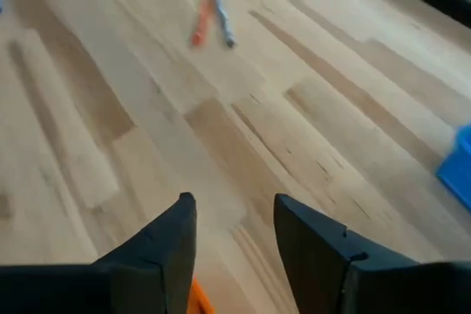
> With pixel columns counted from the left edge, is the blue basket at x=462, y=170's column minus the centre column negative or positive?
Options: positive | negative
positive
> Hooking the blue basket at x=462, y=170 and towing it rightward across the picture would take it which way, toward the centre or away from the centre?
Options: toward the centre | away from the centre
away from the centre
